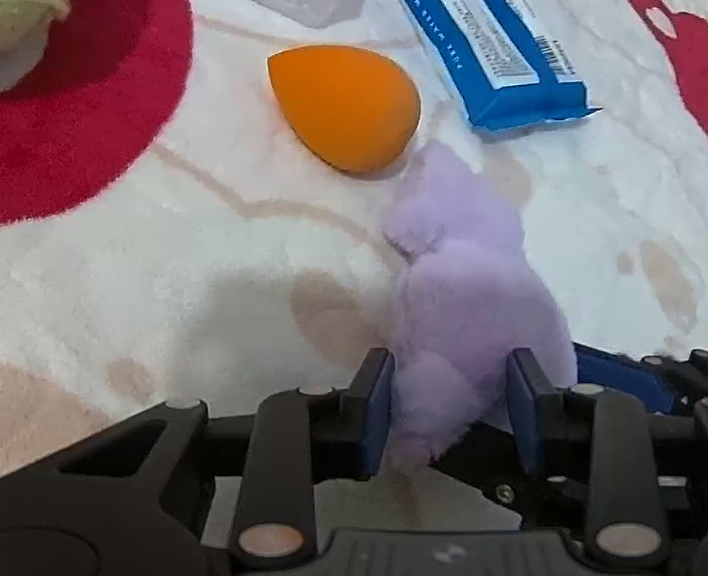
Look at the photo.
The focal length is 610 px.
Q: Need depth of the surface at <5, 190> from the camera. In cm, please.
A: approx. 14.3 centimetres
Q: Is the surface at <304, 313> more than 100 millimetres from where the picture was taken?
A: yes
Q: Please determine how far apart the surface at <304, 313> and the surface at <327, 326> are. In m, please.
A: approx. 0.008 metres
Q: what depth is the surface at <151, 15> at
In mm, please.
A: approx. 186 millimetres
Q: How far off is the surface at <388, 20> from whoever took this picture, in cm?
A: approx. 24.7 centimetres
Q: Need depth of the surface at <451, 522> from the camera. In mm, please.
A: approx. 173 millimetres
